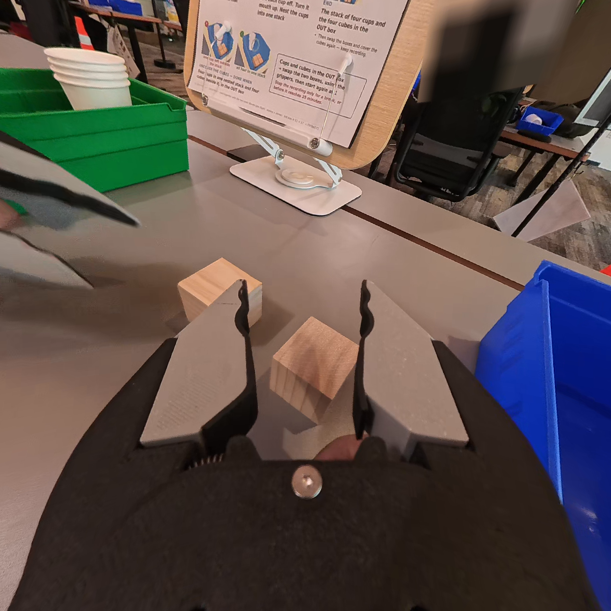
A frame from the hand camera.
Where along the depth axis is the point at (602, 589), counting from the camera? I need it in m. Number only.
0.160

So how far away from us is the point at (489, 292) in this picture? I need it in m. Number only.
0.352

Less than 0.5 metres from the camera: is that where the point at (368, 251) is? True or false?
True

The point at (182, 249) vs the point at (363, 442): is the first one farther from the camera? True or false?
True

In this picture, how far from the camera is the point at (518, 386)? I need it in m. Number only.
0.165

